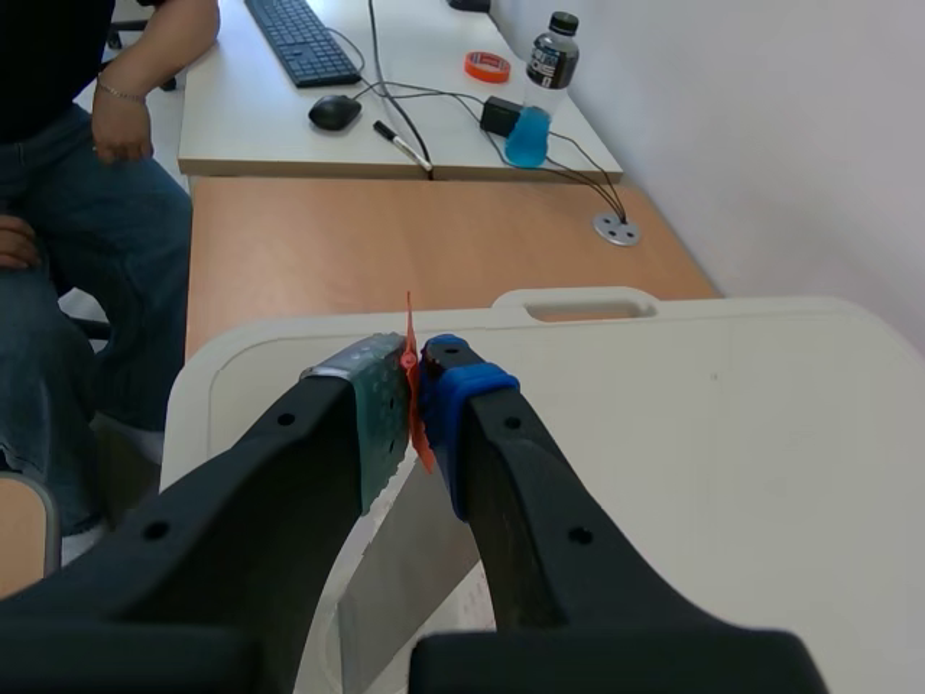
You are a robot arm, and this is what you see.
Operator: From the camera's view, which of the two is not the rightmost: the blue solution or the mouse?
Robot: the mouse
Operator: Were the mouse and the blue solution swapped, would the camera then see the blue solution to the left or right of the mouse?
Robot: left
Operator: If the camera had to dodge the keyboard located at x=304, y=44, which way should it dodge, right or left?
Robot: right
